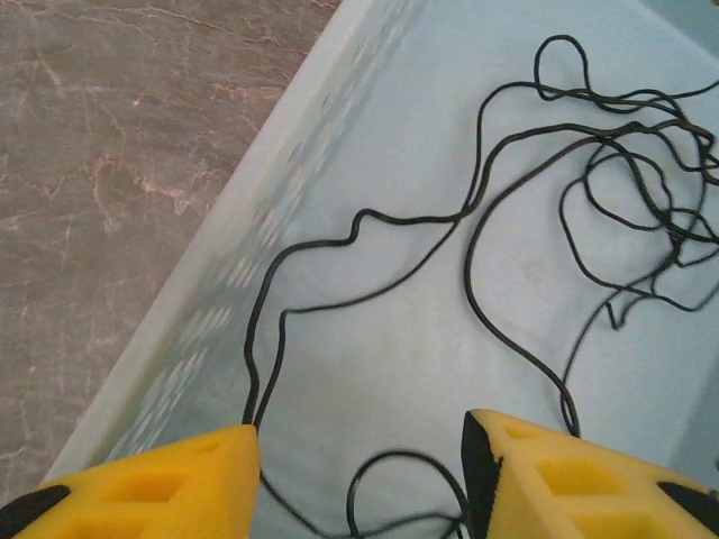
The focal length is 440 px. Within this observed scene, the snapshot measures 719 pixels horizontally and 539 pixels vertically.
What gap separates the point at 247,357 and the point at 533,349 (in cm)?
11.5

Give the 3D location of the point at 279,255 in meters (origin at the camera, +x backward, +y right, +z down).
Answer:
(-0.163, -0.028, -0.006)

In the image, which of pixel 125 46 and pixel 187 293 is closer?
pixel 187 293

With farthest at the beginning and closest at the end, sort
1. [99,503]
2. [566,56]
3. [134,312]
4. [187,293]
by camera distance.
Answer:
[566,56], [134,312], [187,293], [99,503]

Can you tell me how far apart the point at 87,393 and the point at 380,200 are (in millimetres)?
128

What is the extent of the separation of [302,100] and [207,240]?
0.034m

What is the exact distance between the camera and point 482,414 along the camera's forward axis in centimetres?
8.3

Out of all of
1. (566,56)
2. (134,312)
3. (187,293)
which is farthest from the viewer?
(566,56)

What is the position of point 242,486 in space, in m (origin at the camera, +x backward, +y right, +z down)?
(-0.082, -0.021, 0.040)

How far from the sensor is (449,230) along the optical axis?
0.174 m

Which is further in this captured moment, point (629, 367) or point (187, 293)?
point (629, 367)

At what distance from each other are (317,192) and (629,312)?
5.64 inches

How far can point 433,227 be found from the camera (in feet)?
0.577

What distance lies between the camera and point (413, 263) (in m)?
0.174

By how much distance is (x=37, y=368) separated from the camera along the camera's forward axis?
154 mm

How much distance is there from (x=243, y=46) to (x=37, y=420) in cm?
15.6

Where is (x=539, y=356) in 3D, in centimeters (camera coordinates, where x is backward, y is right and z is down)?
(-18.2, 7.7, 3.6)

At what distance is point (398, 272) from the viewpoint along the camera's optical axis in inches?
6.79

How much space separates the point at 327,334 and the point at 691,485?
12.1 centimetres

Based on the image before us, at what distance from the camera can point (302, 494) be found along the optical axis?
0.164m

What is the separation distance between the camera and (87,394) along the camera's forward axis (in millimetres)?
156

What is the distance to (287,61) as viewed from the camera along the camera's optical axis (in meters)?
0.173

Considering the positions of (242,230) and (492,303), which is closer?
(242,230)
